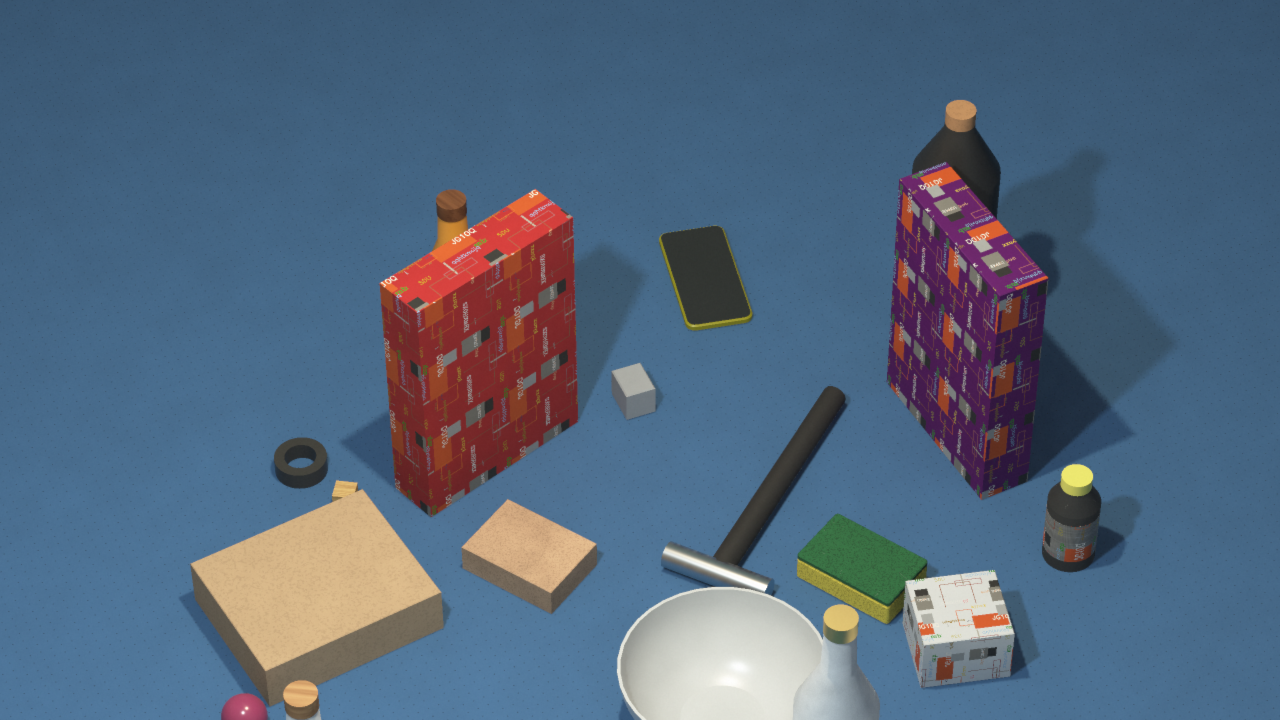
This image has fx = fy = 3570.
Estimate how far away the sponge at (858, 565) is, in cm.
360.4
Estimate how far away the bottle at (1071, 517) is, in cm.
343.3
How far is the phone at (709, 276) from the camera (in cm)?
390.0
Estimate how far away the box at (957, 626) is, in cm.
337.0
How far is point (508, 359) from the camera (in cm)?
349.0
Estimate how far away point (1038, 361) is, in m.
3.453
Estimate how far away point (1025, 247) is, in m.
3.819
